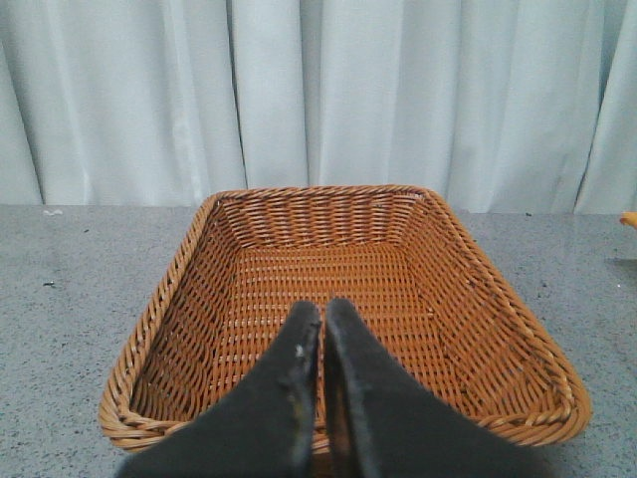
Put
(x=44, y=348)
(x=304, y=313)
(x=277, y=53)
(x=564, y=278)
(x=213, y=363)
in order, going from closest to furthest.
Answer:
(x=304, y=313) < (x=213, y=363) < (x=44, y=348) < (x=564, y=278) < (x=277, y=53)

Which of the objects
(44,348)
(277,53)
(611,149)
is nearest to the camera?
(44,348)

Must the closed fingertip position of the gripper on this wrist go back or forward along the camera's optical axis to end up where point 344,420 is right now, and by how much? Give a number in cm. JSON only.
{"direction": "back", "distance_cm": 5.1}

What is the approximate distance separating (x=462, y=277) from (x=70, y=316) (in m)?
0.327

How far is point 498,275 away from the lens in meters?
0.352

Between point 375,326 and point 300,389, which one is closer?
point 300,389

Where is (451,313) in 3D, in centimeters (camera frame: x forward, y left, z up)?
(37.3, -10.0, -7.1)

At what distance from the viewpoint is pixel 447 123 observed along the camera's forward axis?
2.003ft

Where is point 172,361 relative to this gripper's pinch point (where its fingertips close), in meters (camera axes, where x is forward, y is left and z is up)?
(0.187, 0.090, -0.055)

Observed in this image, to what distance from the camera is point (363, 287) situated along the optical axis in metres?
0.439

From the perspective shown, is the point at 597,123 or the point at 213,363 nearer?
the point at 213,363

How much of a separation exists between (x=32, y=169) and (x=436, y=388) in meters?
0.587

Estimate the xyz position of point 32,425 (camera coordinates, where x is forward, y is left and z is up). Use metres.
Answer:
(0.311, 0.180, -0.130)

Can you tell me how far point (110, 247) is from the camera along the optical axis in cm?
54.6

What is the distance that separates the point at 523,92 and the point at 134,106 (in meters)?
0.463

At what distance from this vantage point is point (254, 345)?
36.4 cm

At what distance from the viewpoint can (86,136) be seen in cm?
62.5

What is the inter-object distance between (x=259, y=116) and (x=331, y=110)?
0.292 ft

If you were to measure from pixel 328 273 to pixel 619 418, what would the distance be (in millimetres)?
246

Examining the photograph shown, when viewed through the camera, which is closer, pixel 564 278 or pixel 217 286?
pixel 217 286

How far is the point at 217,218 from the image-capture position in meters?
0.486

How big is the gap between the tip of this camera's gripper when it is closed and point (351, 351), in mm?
34

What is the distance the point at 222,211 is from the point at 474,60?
13.95 inches

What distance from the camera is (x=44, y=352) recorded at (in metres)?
0.378

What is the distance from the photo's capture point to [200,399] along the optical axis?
31.3 cm

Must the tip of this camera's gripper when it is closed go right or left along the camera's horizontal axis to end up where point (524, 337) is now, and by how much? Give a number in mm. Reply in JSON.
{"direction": "right", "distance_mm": 121}

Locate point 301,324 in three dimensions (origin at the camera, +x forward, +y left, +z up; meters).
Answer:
(0.095, 0.004, -0.020)
